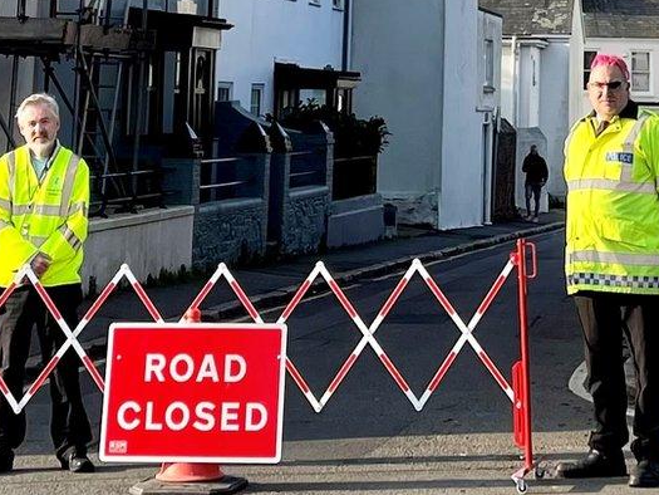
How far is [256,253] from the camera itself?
81.4 feet

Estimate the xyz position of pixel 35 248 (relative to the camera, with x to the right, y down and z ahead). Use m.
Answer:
(-1.63, 0.00, 8.88)

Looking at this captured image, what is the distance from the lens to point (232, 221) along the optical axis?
2369 centimetres

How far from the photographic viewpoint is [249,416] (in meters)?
8.63

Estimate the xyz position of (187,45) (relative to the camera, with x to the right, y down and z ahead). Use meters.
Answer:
(-2.19, -3.12, 24.86)

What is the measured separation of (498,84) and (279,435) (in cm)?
4030

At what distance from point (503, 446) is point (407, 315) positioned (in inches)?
334

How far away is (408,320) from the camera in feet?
58.4

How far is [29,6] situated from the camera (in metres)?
20.9

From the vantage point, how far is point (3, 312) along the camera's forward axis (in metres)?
9.01

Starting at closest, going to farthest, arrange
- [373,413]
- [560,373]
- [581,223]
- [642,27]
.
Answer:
[581,223] → [373,413] → [560,373] → [642,27]

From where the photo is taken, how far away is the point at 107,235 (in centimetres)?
1879

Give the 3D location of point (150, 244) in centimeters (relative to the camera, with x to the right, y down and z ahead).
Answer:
(-227, -4, 2030)

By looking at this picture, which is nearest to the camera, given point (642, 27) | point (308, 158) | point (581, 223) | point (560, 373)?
point (581, 223)

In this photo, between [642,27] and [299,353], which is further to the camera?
[642,27]

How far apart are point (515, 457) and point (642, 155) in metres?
1.98

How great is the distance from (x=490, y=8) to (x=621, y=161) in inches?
2041

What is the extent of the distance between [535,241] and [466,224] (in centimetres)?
512

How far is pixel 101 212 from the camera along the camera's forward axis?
62.9 feet

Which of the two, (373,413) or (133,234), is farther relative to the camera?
(133,234)

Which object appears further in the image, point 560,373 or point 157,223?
point 157,223

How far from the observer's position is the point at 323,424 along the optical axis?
10694mm

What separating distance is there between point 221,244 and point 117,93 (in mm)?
2699
